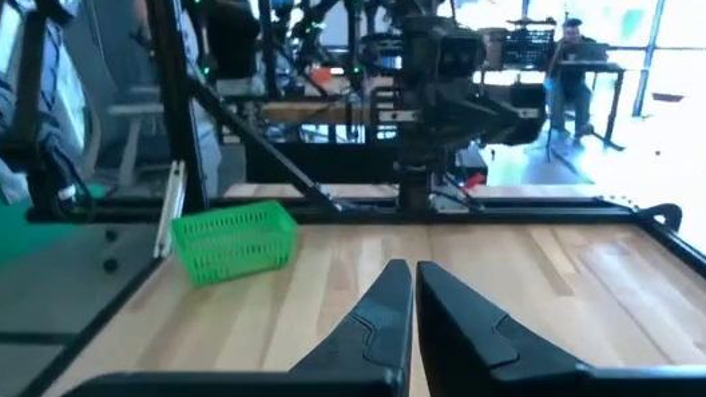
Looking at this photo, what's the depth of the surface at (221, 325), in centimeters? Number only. 47.9
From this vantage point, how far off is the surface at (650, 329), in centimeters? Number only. 44.4
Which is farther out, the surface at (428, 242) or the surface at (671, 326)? surface at (428, 242)
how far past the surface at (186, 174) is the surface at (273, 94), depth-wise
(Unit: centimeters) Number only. 126.8
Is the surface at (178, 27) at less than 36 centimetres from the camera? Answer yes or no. no
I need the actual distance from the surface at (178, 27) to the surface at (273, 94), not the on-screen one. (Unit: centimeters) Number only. 135.8
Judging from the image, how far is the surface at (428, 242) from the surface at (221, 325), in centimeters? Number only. 31.4
